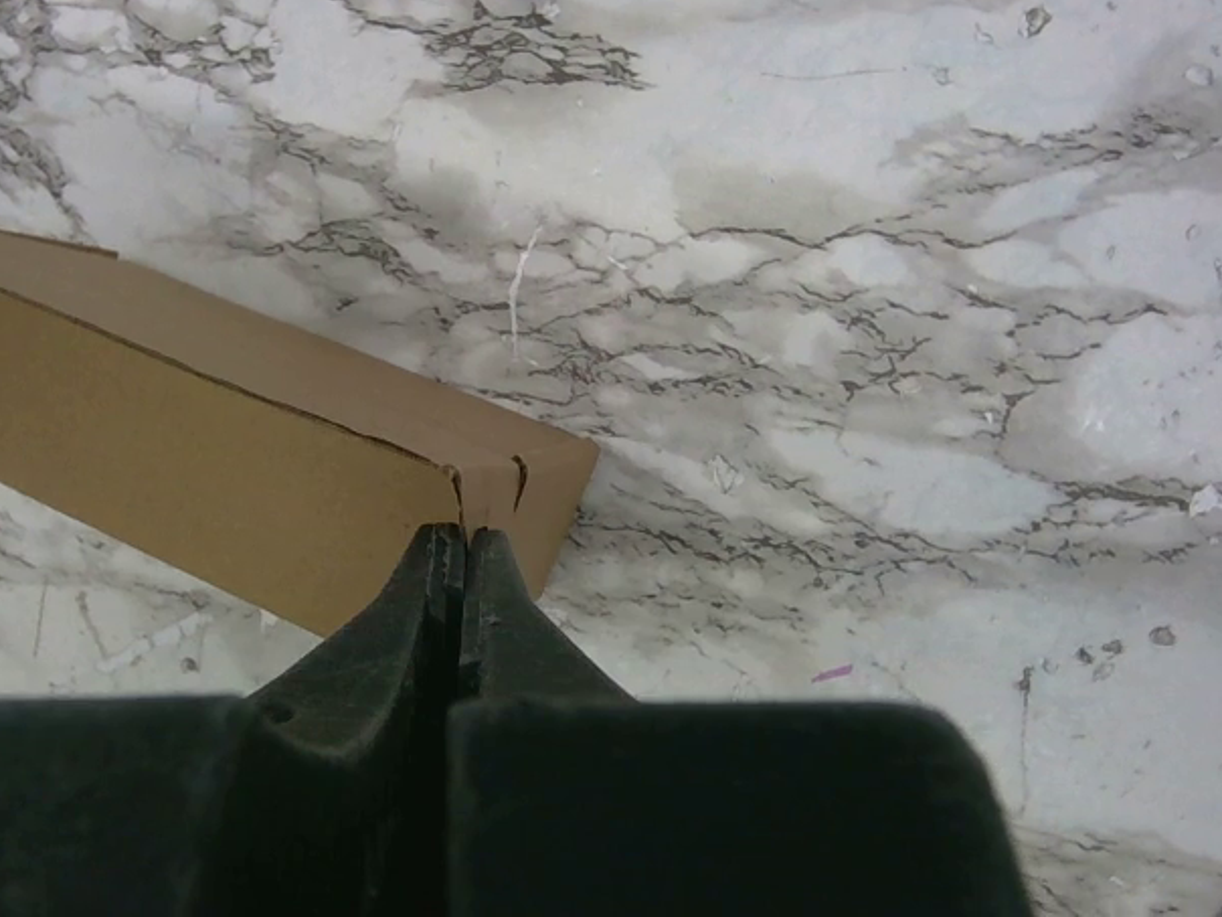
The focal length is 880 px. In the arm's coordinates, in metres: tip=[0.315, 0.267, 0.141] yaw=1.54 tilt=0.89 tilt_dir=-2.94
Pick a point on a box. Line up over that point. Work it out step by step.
Box: pixel (219, 436)
Spot straight below the gripper: (602, 492)
Error right in the image: about -0.064 m
Error up in the image: about 0.019 m
Image right, in the arm's axes = (cos(yaw), sin(yaw)) = (cos(1.54), sin(1.54)) = (0.031, 1.000)
Image up, in the arm's axes = (-sin(yaw), cos(yaw)) = (-1.000, 0.031)
Move = error right * image right + error up * image up = -0.064 * (0.031, 1.000) + 0.019 * (-1.000, 0.031) = (-0.021, -0.063) m
Target = tip + move = (0.315, 0.267) + (-0.021, -0.063) = (0.294, 0.204) m
Distance to move = sqrt((-0.021)^2 + (-0.063)^2) = 0.066 m
Lined up already (within 0.02 m)? 0.066 >= 0.02, so no
